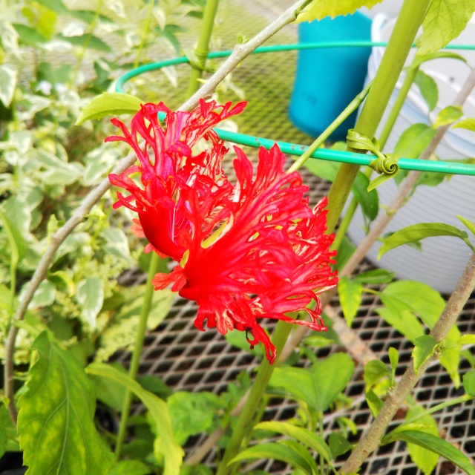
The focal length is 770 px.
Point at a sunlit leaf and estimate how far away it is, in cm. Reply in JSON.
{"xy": [156, 412], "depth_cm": 34.7}
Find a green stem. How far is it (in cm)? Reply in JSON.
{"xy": [382, 144], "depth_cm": 36.5}
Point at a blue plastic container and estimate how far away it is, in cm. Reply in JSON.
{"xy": [329, 74], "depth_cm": 73.6}
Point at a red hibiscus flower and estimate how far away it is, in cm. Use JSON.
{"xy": [231, 232], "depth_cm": 23.4}
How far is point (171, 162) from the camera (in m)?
0.239
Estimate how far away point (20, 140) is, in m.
0.479
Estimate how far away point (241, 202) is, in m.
0.233
